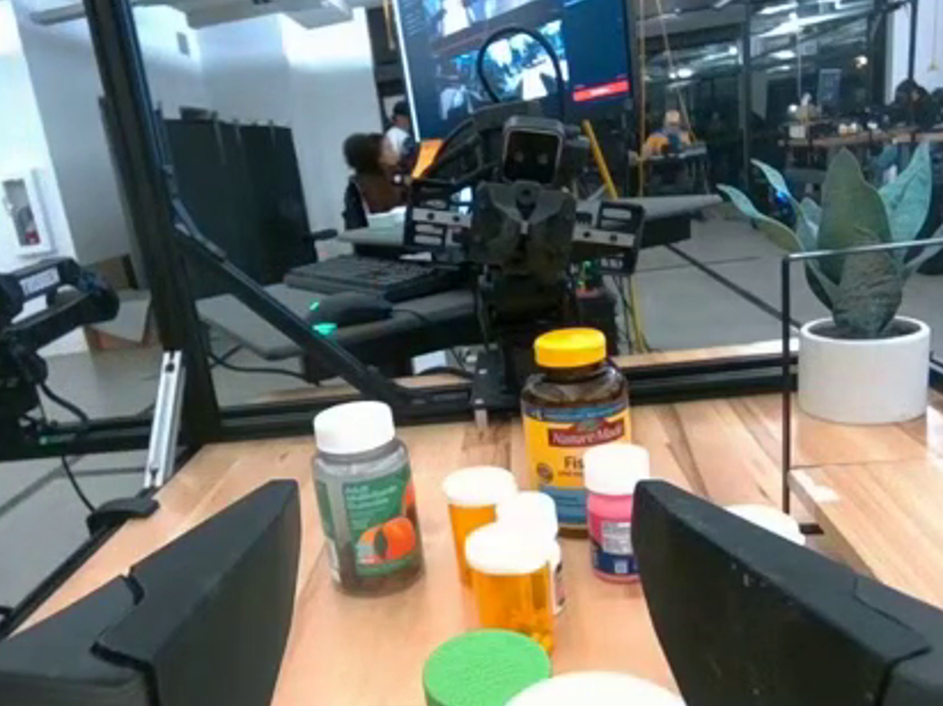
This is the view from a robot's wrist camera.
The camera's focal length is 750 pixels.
Operator: If a fog effect that thickens with distance were added to this image, which of the pink-labelled bottle at (x=618, y=464) or the green cap at (x=485, y=663) would look more washed out?
Robot: The pink-labelled bottle
Operator: Comparing closeness to the camera, which of these claims is accurate: the green cap at (x=485, y=663) is nearer or the pink-labelled bottle at (x=618, y=464) is nearer?
Robot: The green cap is nearer
